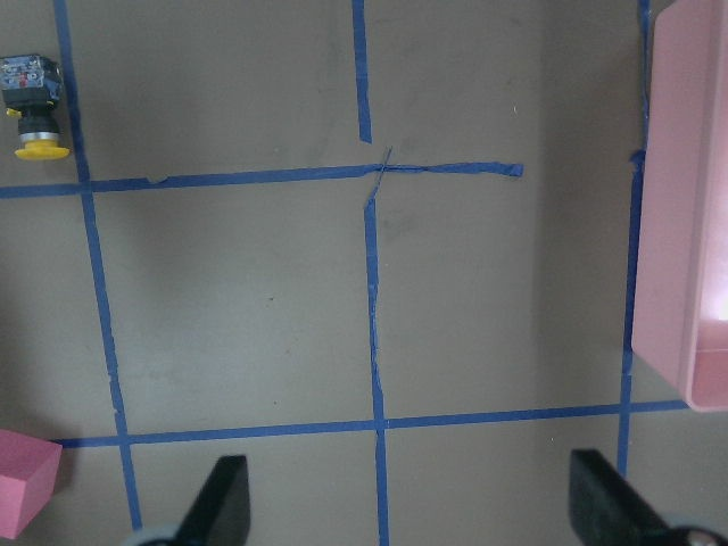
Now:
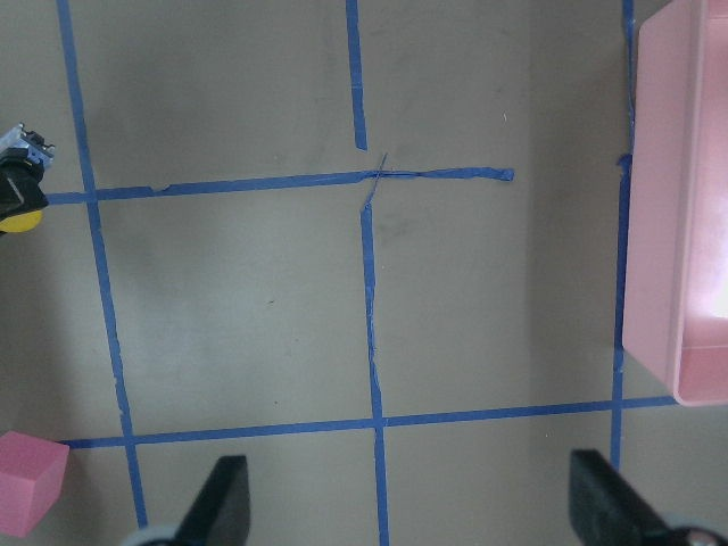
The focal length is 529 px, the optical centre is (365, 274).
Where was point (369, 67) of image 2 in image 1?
[374, 57]
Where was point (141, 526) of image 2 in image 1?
[136, 528]
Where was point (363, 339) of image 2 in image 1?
[365, 338]
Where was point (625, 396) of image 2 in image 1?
[633, 400]
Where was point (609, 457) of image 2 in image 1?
[614, 461]
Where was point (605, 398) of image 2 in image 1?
[613, 402]
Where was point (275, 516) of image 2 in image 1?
[273, 519]
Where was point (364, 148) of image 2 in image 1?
[368, 141]
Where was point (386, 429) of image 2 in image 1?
[387, 431]
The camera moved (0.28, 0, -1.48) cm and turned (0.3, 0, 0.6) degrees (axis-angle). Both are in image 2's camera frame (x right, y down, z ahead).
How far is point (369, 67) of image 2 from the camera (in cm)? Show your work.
Match in image 1: (374, 57)
Lens distortion: small
Without the rotation = (374, 57) rotated by (-0.3, 0, -0.6) degrees = (372, 60)
Shift in y = 60 - 67 = -7 px, too small to triangulate
Estimated depth ≈ 45.2 cm
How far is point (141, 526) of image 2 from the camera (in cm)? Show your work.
Match in image 1: (136, 528)
Lens distortion: small
Without the rotation = (136, 528) rotated by (-0.3, 0, -0.6) degrees = (138, 534)
Shift in y = 534 - 526 = 8 px, too small to triangulate
Estimated depth ≈ 53.0 cm
